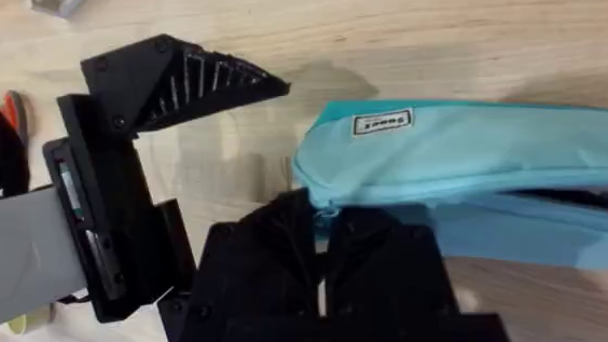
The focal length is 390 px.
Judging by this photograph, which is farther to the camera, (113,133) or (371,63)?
(371,63)

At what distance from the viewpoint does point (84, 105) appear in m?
0.205

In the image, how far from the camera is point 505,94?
10.43 inches

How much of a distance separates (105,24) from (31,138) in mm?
221

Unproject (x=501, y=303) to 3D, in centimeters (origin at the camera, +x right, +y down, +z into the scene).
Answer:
(13.9, 9.3, 27.1)

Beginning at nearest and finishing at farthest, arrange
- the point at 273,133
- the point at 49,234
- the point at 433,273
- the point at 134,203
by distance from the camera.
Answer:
the point at 433,273 → the point at 49,234 → the point at 134,203 → the point at 273,133

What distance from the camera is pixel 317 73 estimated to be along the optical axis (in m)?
0.339

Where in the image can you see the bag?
[485, 146]

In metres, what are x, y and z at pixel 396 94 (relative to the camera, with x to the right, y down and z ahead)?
(0.072, -0.060, 0.304)

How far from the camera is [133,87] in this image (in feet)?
0.673

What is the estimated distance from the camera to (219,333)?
0.359 feet

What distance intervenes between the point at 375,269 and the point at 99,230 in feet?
0.492

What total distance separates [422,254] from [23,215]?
0.610 feet

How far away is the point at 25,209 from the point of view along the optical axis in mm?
196

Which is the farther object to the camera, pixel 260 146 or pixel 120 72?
pixel 260 146

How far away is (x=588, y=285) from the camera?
24.5 centimetres

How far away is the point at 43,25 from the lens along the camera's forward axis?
0.551m

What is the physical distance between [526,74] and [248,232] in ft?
0.720
